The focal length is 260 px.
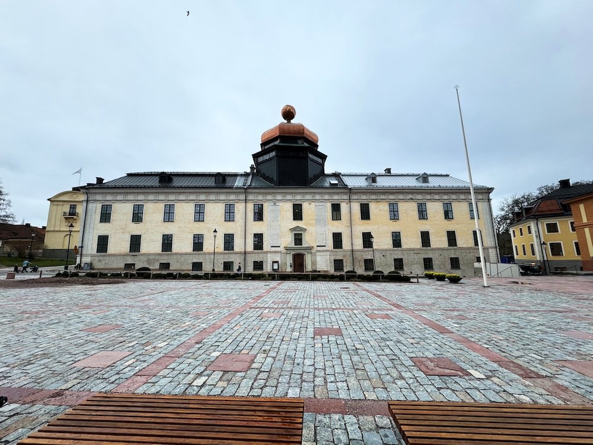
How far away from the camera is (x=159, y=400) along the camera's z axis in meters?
2.58

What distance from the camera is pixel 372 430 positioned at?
2.61 meters

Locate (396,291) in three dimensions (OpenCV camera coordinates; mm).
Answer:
(5793, 4006, 14812)

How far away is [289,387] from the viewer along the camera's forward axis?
346 cm

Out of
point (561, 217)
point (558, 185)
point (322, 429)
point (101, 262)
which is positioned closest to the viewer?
point (322, 429)

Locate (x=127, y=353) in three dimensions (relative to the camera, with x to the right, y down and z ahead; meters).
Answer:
(-3.10, 2.40, 4.68)

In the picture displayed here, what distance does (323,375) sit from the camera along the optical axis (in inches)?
151

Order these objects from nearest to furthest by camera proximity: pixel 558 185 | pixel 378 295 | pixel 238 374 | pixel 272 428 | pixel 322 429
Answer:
pixel 272 428 < pixel 322 429 < pixel 238 374 < pixel 378 295 < pixel 558 185

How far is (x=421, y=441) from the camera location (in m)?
1.93

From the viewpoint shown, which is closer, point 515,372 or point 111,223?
point 515,372

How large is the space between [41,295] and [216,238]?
60.5 feet

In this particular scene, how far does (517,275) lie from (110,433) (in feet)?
119

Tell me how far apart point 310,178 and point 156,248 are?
819 inches

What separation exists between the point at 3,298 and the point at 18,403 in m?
12.5

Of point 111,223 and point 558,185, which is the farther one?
point 558,185

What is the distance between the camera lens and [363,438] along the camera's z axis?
2.47 meters

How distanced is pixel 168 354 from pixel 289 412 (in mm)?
3355

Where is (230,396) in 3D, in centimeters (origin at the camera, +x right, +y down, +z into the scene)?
(-82, 216, 318)

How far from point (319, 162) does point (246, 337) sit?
33.3 m

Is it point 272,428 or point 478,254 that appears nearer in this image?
point 272,428

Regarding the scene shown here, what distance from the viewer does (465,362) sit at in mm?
4316

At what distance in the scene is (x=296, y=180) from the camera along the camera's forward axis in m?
33.5

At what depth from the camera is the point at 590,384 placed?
11.8 ft
